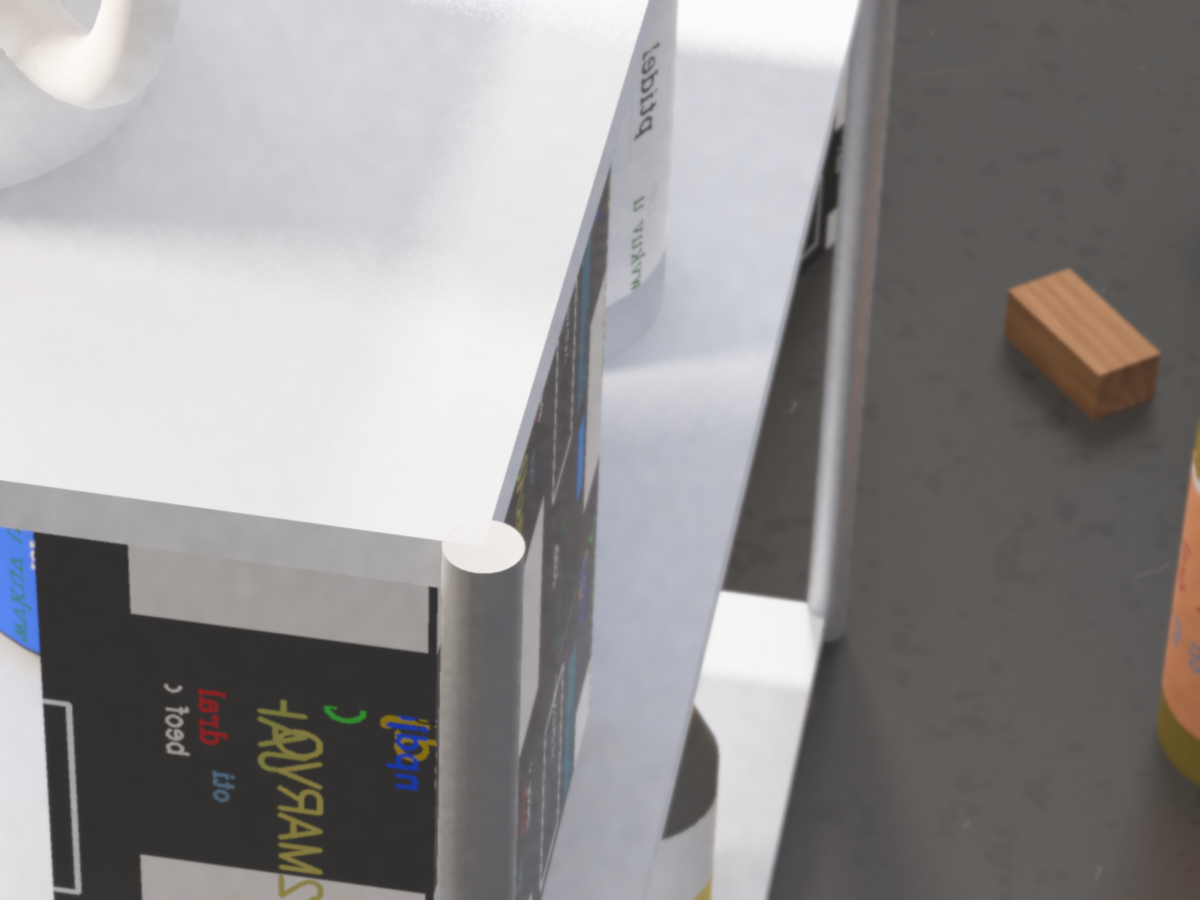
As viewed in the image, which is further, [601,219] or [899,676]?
[899,676]

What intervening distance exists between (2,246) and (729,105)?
436mm

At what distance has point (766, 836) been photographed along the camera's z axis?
1211 mm

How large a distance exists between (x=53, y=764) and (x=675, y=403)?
289 mm

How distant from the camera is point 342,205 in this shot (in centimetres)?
66.0

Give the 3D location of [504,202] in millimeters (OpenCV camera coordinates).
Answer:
(-13, -34, 662)

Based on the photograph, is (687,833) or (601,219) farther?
(687,833)

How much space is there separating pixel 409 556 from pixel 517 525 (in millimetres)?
160

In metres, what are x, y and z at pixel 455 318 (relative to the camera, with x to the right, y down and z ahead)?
(-0.019, -0.017, 0.642)

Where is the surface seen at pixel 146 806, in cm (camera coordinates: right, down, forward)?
(-6.8, 5.3, 72.3)

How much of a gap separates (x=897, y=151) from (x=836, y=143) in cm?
6.7

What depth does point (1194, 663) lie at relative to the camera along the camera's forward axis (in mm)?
1223

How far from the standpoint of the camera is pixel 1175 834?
122.8cm

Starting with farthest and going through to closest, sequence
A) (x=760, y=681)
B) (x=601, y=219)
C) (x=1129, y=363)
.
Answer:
(x=1129, y=363)
(x=760, y=681)
(x=601, y=219)

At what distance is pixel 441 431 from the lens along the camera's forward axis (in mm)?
623

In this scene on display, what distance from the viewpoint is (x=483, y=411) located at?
62.6cm

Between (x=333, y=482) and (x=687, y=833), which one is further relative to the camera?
(x=687, y=833)

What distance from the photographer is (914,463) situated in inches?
52.78

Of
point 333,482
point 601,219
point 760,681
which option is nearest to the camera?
point 333,482

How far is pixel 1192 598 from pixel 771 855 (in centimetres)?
12.4

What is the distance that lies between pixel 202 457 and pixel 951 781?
0.645m

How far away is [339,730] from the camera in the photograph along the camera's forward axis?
2.319 ft

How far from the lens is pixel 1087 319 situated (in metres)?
1.368
